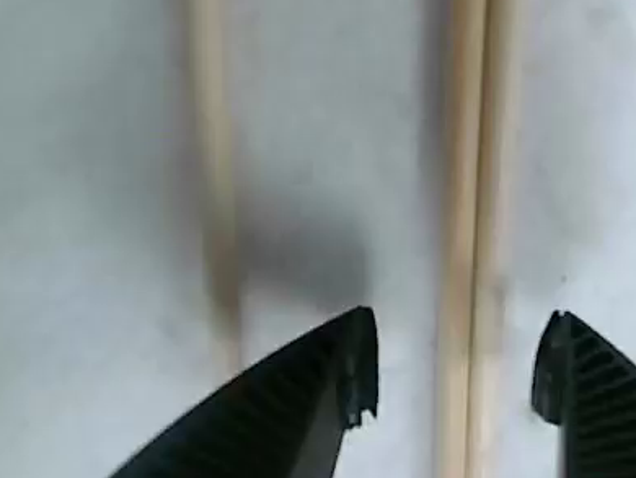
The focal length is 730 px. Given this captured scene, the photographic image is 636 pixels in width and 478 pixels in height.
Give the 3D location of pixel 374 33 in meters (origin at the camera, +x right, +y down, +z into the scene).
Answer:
(0.010, -0.036, 0.128)

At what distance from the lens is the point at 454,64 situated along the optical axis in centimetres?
13.0

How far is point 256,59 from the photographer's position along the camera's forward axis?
129 mm

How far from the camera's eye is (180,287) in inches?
5.57

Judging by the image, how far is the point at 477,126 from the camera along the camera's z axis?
0.133 metres

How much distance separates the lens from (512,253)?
0.464 feet

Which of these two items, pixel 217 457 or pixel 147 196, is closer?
pixel 217 457

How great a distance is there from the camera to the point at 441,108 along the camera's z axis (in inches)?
5.22

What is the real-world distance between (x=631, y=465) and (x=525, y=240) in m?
0.058

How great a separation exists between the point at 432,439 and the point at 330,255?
0.153 ft

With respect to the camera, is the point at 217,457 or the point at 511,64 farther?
the point at 511,64

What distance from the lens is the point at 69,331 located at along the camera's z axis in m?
0.143

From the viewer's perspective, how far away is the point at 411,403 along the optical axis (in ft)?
0.495

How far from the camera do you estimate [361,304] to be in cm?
14.4

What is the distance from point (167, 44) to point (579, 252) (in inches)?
3.40

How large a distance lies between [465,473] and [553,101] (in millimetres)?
81

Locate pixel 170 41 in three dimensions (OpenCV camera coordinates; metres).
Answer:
(-0.025, -0.034, 0.128)

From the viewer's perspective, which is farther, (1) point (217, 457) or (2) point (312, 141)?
(2) point (312, 141)

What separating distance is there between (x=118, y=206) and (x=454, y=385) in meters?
0.074

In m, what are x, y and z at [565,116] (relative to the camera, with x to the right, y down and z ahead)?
(0.046, -0.023, 0.133)

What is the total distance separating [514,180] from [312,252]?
0.134ft
